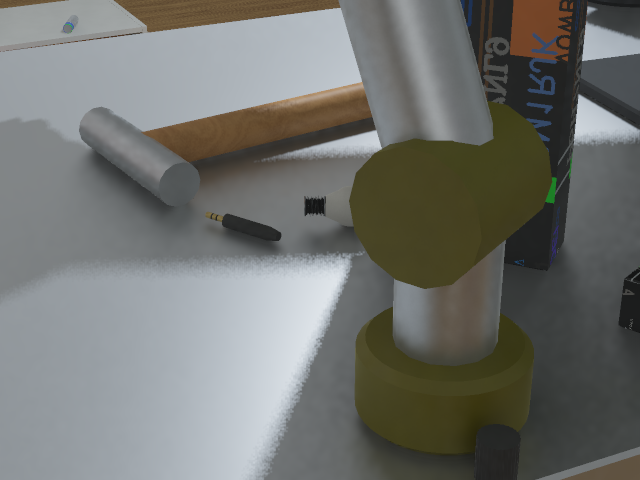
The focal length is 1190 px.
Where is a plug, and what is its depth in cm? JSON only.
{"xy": [246, 226], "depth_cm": 64.9}
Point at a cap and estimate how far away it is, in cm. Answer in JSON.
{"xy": [497, 453], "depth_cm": 44.9}
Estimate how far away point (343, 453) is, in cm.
47.7
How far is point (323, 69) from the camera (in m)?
0.91
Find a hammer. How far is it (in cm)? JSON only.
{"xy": [212, 137], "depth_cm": 73.5}
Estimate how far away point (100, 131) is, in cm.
73.4
